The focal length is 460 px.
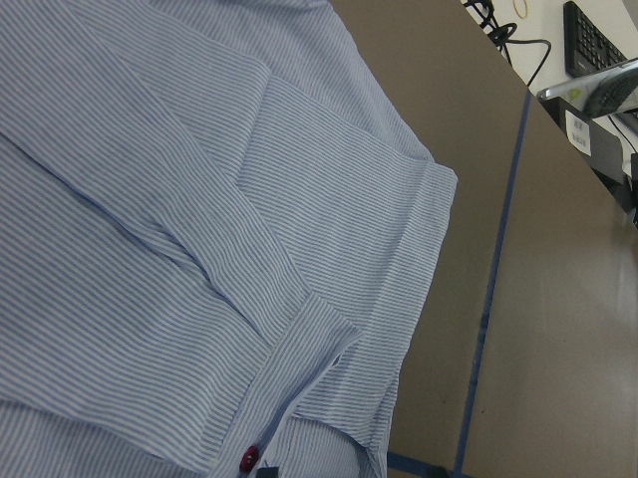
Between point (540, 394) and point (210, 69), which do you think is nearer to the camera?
point (210, 69)

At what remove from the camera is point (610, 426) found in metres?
0.554

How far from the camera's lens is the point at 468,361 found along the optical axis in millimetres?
385

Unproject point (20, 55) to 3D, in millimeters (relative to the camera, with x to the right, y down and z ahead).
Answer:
(-128, -80, 197)

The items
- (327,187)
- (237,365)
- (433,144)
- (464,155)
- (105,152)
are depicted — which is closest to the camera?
(105,152)

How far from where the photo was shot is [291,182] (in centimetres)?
28.3

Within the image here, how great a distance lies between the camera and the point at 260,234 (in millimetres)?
264

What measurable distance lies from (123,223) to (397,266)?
18.7 centimetres

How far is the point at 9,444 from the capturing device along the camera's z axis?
7.13 inches

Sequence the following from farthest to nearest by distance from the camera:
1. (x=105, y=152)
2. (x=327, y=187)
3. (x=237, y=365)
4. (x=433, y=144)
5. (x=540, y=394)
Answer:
(x=540, y=394) > (x=433, y=144) > (x=327, y=187) > (x=237, y=365) > (x=105, y=152)

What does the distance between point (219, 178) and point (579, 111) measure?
65.0 centimetres

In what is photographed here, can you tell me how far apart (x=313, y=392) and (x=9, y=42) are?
23.0 cm

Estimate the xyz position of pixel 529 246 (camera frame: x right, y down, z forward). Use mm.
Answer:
(214, 5, 471)

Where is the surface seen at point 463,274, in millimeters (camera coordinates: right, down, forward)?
(122, 28, 394)

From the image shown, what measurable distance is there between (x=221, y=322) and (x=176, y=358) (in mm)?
29

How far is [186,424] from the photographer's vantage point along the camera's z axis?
0.720 ft

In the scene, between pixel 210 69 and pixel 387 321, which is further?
pixel 387 321

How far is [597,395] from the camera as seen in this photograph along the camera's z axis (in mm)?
539

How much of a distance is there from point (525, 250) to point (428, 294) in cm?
16.4

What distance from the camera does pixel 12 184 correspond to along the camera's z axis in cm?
19.1

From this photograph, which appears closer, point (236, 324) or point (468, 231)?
point (236, 324)

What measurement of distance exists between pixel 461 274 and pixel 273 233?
0.193 meters

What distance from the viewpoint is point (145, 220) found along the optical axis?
0.222 m
